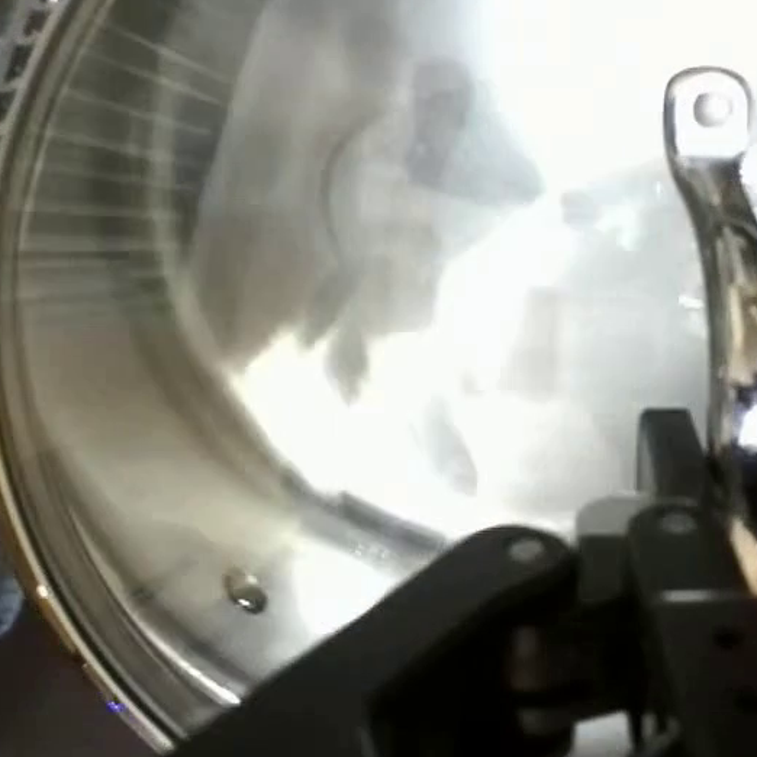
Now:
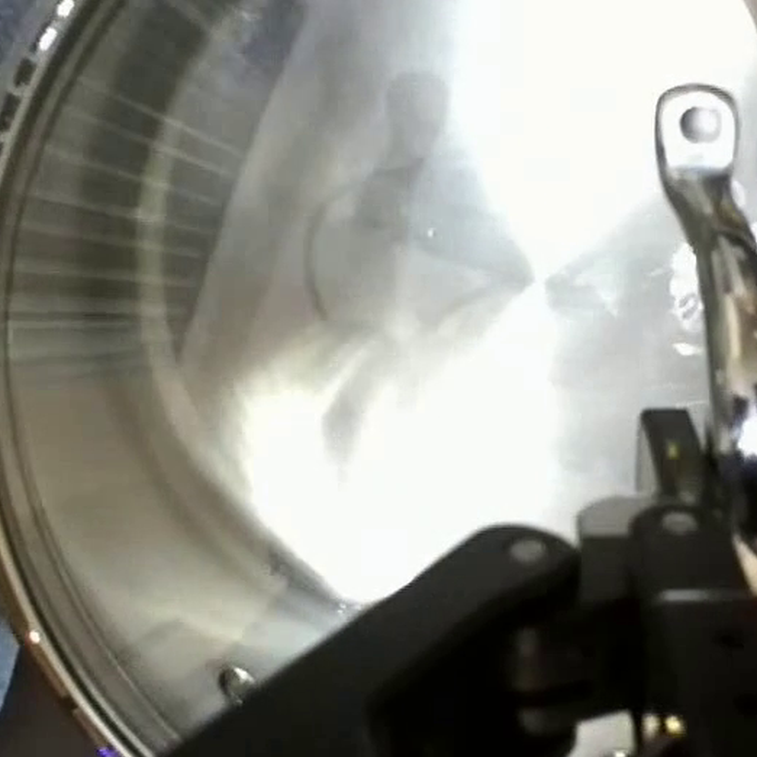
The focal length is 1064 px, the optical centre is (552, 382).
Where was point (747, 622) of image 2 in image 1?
on the gripper
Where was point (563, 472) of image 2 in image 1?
[566, 382]
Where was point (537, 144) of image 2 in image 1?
[531, 43]
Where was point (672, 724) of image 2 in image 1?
on the gripper
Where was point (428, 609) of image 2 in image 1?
on the gripper
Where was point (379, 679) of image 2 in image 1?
on the gripper
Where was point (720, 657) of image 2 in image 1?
on the gripper
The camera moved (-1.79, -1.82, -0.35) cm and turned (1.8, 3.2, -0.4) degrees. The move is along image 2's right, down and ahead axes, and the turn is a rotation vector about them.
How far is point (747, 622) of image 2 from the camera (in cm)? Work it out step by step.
In image 1: it moves with the camera, so can't triangulate
Depth by eye ≈ 10.0 cm
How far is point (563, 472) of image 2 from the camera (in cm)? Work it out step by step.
In image 1: (566, 382)
Lens distortion: small
With the camera's turn undone = (566, 382) rotated by (-1.8, -3.2, 0.4) degrees = (506, 415)
Shift in x = 506 - 563 = -57 px
Pixels from centre = 506 - 552 = -46 px
Depth = (focal length · move right - pixels from centre · move ahead) / shift = (1064 · (-1.79) - (-46) · (-0.35)) / (-57) = (-1904.56 - 16.1) / (-57) = -1920.66 / (-57) = 33.7 cm
